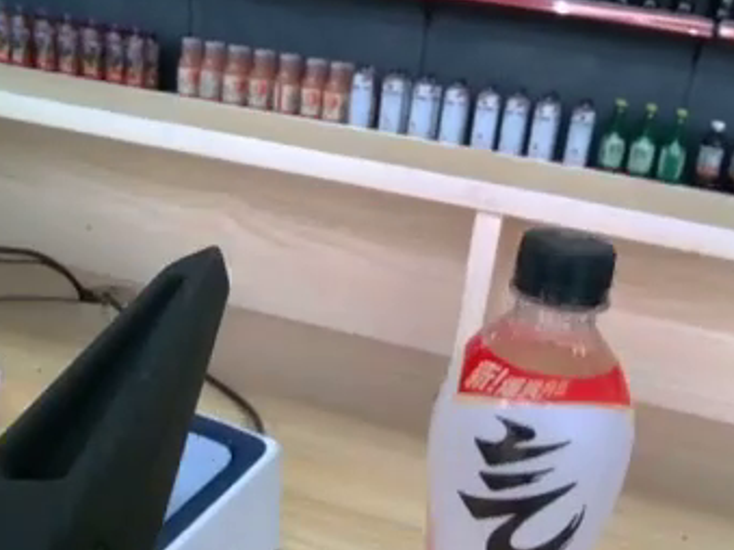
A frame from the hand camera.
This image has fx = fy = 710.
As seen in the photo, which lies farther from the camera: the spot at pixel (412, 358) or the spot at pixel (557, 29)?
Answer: spot at pixel (557, 29)
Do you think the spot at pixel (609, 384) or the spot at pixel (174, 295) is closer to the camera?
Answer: spot at pixel (174, 295)
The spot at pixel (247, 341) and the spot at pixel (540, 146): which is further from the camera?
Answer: spot at pixel (540, 146)
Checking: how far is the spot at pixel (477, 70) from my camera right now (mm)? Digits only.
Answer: 2014
